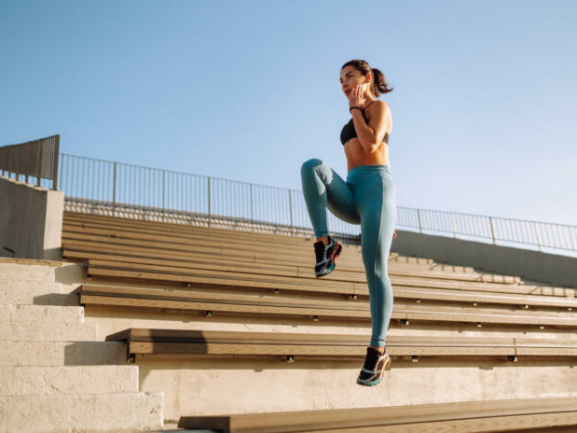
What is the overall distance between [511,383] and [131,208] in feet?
37.9

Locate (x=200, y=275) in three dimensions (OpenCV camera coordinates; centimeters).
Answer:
(-73, 49, 428)

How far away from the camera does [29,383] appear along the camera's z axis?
6.62ft

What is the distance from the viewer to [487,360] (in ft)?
11.4

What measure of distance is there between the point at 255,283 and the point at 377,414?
2.42 metres

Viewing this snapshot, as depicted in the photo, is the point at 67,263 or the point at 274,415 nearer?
the point at 274,415

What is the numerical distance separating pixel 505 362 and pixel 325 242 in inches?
80.3

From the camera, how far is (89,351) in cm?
245

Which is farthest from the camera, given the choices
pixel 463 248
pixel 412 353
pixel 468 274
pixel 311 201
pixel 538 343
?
pixel 463 248

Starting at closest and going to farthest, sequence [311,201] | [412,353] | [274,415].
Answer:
[274,415] → [311,201] → [412,353]

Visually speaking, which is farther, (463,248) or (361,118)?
(463,248)

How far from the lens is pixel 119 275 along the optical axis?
12.8ft

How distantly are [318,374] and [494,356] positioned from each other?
1.35 meters

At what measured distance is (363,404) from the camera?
2916 mm

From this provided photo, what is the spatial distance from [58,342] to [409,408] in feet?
5.36

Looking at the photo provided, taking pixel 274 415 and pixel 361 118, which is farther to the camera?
pixel 361 118

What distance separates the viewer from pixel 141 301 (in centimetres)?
322

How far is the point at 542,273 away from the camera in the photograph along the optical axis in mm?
9782

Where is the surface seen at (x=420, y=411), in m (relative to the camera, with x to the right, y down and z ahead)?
(0.53, 0.78, 2.08)

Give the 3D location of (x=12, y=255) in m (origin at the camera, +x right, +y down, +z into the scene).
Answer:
(-3.22, 0.45, 5.99)

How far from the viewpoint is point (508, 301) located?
5.34 meters

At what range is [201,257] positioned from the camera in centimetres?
554

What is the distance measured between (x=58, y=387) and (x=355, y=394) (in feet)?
5.26
